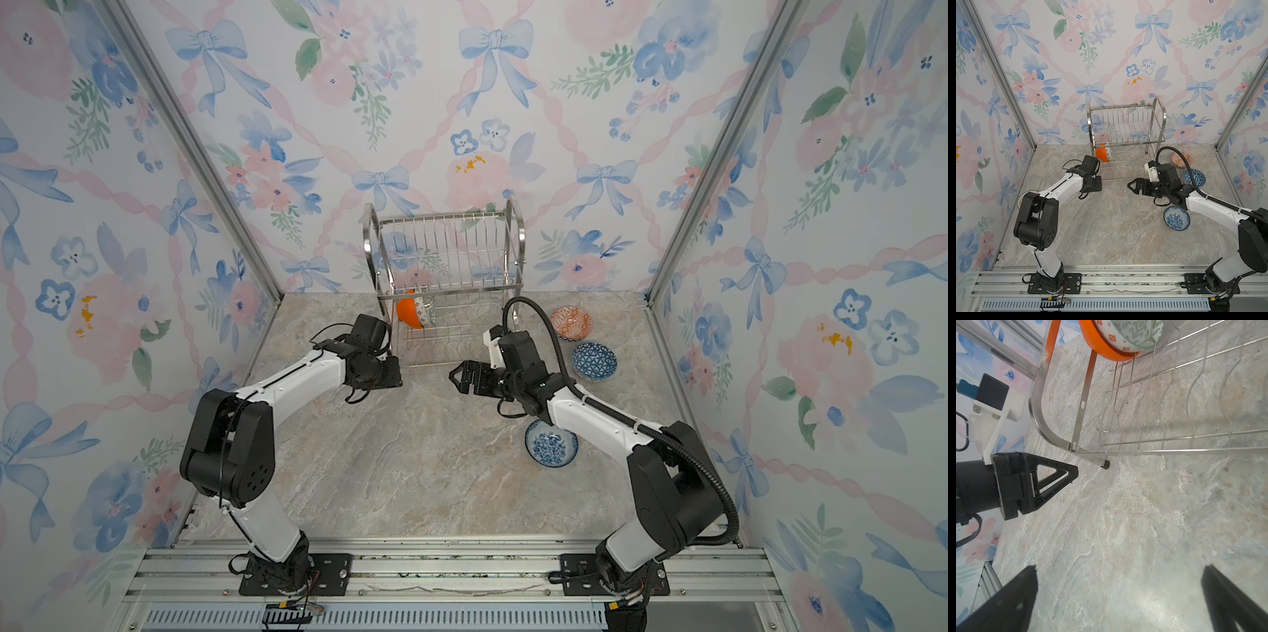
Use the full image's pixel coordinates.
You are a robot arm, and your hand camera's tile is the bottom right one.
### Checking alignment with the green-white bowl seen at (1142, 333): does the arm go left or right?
right

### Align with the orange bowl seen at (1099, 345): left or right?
left

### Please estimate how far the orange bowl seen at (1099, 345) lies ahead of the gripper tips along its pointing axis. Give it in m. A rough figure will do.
about 0.22 m

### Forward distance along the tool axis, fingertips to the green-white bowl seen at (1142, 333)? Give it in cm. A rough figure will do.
about 23 cm

